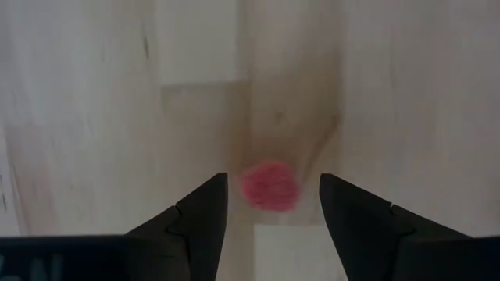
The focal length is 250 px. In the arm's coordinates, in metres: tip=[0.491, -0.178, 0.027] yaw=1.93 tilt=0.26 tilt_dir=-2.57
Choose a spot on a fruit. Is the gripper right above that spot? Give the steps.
Fruit: at (270, 187)
Spot straight below the gripper: (274, 176)
Gap right in the picture ≈ -0.001 m
Gap up in the picture ≈ -0.006 m
Picture right, in the arm's axes = (cos(yaw), sin(yaw)) = (cos(1.93), sin(1.93)) = (-0.352, 0.936)
Picture up, in the arm's axes = (-sin(yaw), cos(yaw)) = (-0.936, -0.352)
Move = gap right * picture right + gap up * picture up = -0.001 * (-0.352, 0.936) + (-0.006) * (-0.936, -0.352) = (0.006, 0.001) m
New position = tip + move = (0.491, -0.178) + (0.006, 0.001) = (0.497, -0.177) m
Distance to move = sqrt(0.006^2 + 0.001^2) = 0.006 m
Lined up (within 0.02 m)? 0.006 < 0.02, so yes
